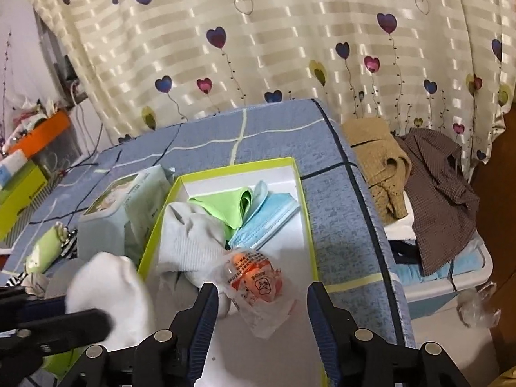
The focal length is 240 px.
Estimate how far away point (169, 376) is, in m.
0.063
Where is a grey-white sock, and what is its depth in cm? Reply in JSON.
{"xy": [191, 238], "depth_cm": 17.0}
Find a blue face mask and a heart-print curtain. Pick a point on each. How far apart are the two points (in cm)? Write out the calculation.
Blue face mask: at (265, 215), depth ≈ 22.4 cm
Heart-print curtain: at (261, 38), depth ≈ 45.2 cm
Offset in the image plane ≈ 44.2 cm
Depth offset = 45.2 − 22.4 = 22.8 cm
Total distance = √(offset in the image plane² + depth offset²) = √(44.2² + 22.8²) = 49.7 cm
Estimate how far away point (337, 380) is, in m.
0.065
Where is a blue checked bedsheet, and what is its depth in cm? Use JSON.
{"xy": [340, 211], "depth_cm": 23.6}
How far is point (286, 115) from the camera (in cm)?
45.2
